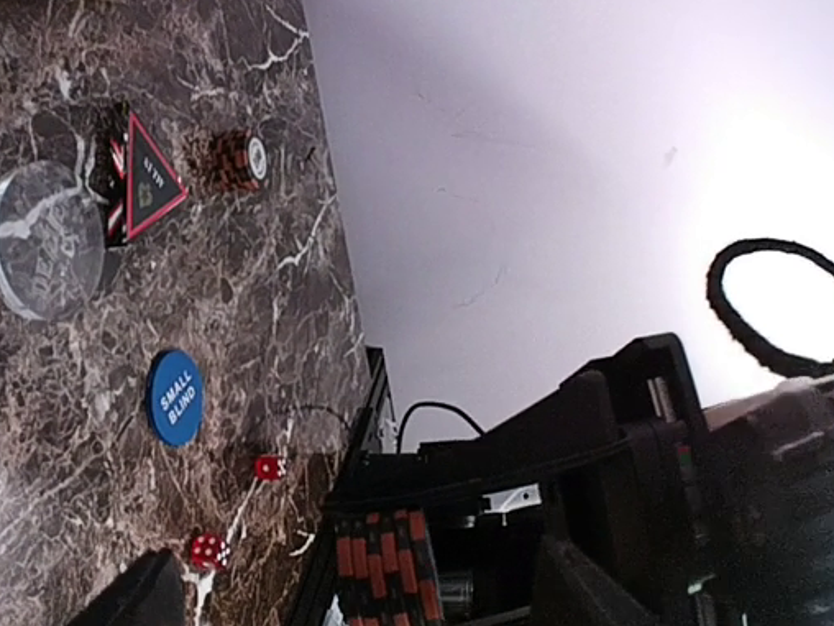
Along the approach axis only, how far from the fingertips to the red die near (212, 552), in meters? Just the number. 0.12
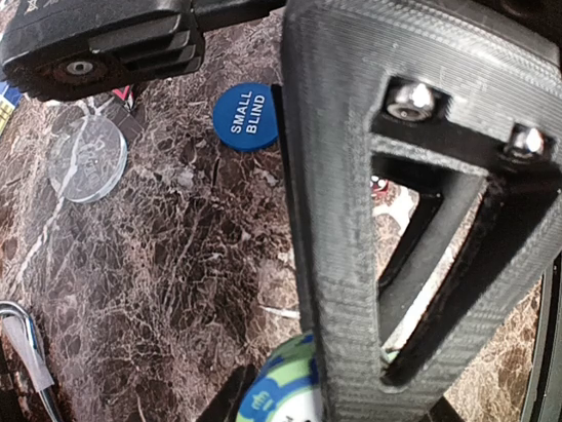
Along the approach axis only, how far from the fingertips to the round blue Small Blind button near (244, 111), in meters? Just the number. 0.16
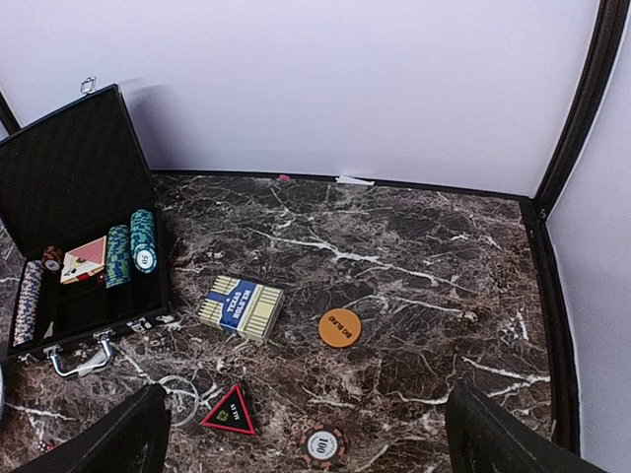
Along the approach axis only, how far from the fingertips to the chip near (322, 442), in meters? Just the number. 0.10
